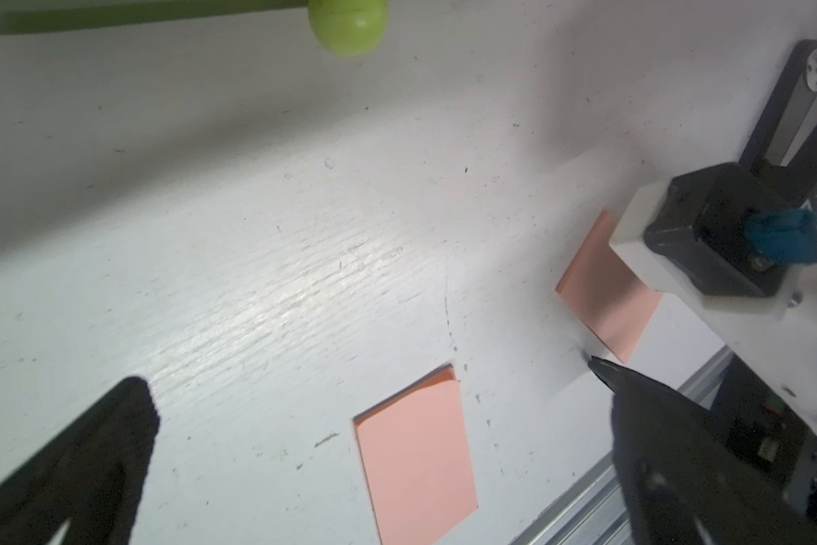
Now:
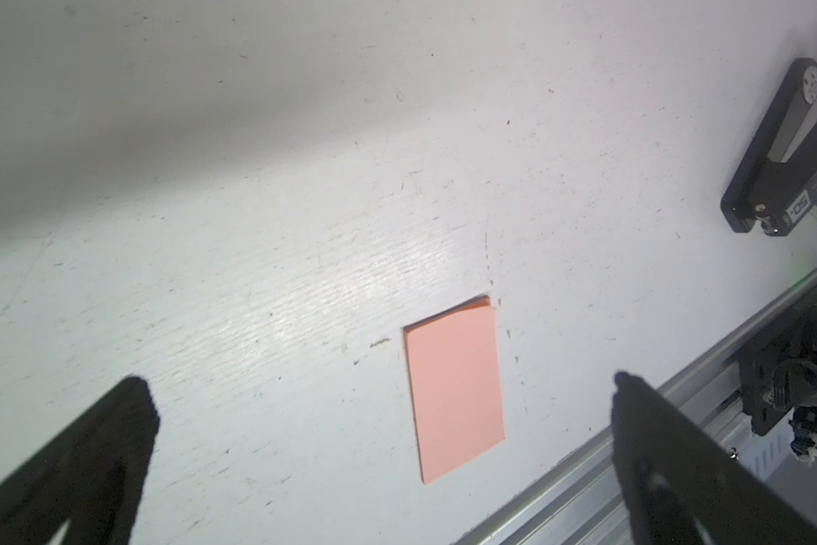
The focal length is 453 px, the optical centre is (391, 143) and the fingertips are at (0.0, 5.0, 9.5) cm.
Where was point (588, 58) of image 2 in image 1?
[559, 79]
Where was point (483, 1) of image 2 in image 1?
[425, 33]
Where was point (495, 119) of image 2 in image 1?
[449, 168]
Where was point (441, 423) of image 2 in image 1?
[405, 509]
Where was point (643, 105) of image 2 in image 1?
[625, 122]
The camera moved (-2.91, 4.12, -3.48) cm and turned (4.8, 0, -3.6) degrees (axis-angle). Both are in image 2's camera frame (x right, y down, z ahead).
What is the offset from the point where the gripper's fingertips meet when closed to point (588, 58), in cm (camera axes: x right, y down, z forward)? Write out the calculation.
Match in image 1: (559, 79)
Lens distortion: small
Without the rotation = (559, 79) rotated by (-4.8, 0, 3.6) degrees = (560, 128)
Parallax in y = 128 - 58 = 70 px
Pixels from centre = 128 - 143 = -15 px
Depth = (focal length * move down - pixels from centre * move ahead) / parallax = (453 * 4.12 - (-15) * (-3.48)) / 70 = (1866.36 - 52.2) / 70 = 1814.16 / 70 = 25.9 cm
Right of the camera ≈ 11.3 cm
Down from the camera ≈ -4.6 cm
Offset = (right, down, depth) - fingertips = (11.3, -4.6, 25.9) - (0.0, 5.0, 9.5) = (11.3, -9.6, 16.4) cm
Between the fingers? no
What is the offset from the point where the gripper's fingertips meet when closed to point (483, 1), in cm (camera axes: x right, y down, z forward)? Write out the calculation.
Match in image 1: (425, 33)
Lens distortion: small
Without the rotation = (425, 33) rotated by (-4.8, 0, 3.6) degrees = (430, 75)
Parallax in y = 75 - 1 = 74 px
Pixels from centre = 75 - 143 = -68 px
Depth = (focal length * move down - pixels from centre * move ahead) / parallax = (453 * 4.12 - (-68) * (-3.48)) / 74 = (1866.36 - 236.64) / 74 = 1629.72 / 74 = 22.0 cm
Right of the camera ≈ 4.5 cm
Down from the camera ≈ -6.5 cm
Offset = (right, down, depth) - fingertips = (4.5, -6.5, 22.0) - (0.0, 5.0, 9.5) = (4.5, -11.5, 12.5) cm
Between the fingers? no
